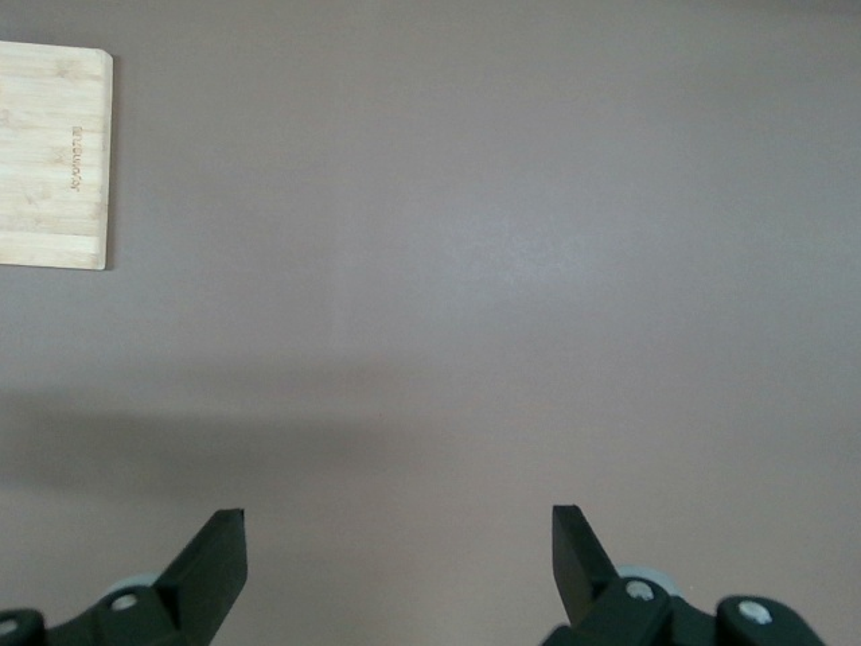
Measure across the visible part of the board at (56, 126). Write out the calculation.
True size ≈ 23.8 cm
Edges: (56, 46), (56, 267)
Size in the image = 267 − 46 = 221 px
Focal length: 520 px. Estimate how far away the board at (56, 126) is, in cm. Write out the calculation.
Distance from the camera = focal length × true size ÷ size in the image = 520 × 23.8 ÷ 221 = 56.0 cm
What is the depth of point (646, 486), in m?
0.608
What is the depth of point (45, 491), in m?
0.597
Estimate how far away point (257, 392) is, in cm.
59.6
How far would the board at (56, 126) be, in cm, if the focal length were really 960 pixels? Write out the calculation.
Distance from the camera = focal length × true size ÷ size in the image = 960 × 23.8 ÷ 221 = 103.4 cm
